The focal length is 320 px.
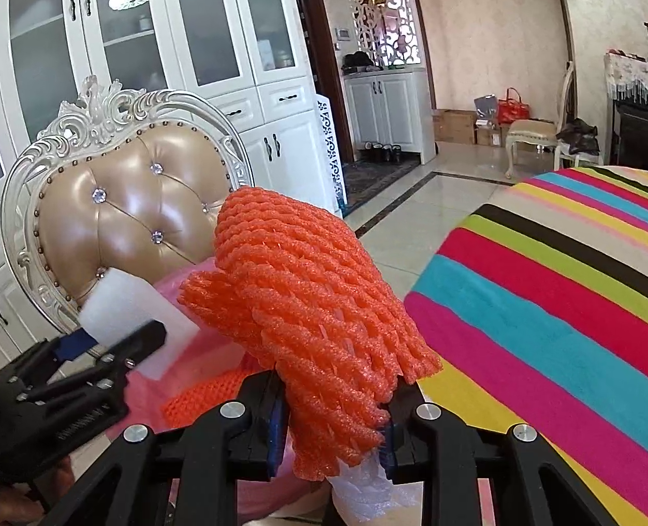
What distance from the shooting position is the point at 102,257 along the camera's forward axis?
44.4 centimetres

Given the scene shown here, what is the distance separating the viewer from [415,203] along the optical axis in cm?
226.4

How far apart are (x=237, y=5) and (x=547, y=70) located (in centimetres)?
334.0

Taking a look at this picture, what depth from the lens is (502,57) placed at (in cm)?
274.0

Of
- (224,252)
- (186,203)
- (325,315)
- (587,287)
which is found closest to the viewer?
(325,315)

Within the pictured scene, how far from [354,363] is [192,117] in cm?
67.7

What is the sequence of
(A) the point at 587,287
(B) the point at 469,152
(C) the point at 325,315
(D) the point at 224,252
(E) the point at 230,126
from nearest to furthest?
(C) the point at 325,315, (D) the point at 224,252, (A) the point at 587,287, (E) the point at 230,126, (B) the point at 469,152

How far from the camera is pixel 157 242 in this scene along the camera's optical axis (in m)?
0.52

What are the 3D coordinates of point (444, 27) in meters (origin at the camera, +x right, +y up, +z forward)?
(1.486, 2.954, 2.962)

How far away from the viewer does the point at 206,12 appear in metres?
1.06

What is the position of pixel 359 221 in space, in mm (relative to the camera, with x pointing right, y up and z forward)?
(241, 287, 2165)

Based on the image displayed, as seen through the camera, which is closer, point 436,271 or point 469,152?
point 436,271

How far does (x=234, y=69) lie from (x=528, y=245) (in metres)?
1.48

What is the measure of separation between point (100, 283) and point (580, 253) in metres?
0.47

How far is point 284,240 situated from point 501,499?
104mm

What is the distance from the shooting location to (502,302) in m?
0.26

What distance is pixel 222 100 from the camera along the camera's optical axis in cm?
129.0

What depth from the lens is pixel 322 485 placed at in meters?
0.19

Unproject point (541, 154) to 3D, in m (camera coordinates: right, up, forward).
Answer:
(2.150, 1.093, 2.502)

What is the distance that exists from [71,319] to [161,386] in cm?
26.9

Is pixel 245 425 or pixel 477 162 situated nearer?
pixel 245 425

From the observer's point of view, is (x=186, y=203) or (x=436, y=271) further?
(x=186, y=203)

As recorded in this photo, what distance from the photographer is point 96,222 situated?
0.43 m
